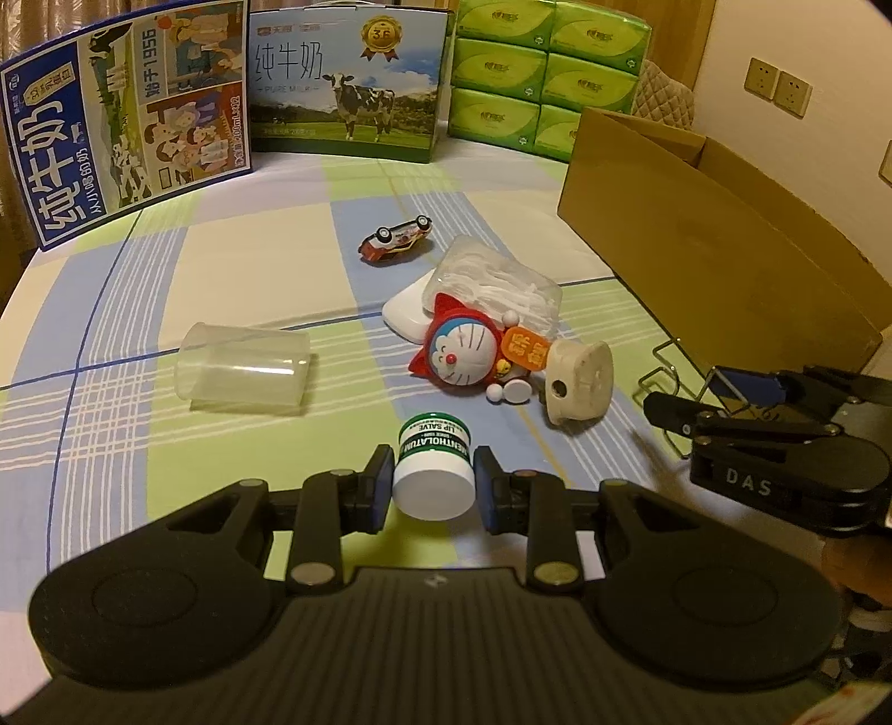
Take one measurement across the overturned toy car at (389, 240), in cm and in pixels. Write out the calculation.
Actual size ≈ 6.5 cm
Edge pixels: (359, 254), (432, 221)
Apparent size = √((432 − 359)² + (254 − 221)²) = 80 px
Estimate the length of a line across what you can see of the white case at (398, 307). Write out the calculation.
Actual size ≈ 2.8 cm
Edge pixels: (382, 307), (423, 308)
Apparent size = √((423 − 382)² + (308 − 307)²) = 41 px
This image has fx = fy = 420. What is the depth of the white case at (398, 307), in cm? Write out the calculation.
Depth = focal length × actual size ÷ apparent size = 420 × 2.8 ÷ 41 = 28.7 cm
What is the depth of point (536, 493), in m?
0.094
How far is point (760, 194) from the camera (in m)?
0.342
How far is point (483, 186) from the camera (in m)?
0.451
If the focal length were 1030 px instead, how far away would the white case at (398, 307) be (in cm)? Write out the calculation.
Depth = focal length × actual size ÷ apparent size = 1030 × 2.8 ÷ 41 = 70.3 cm
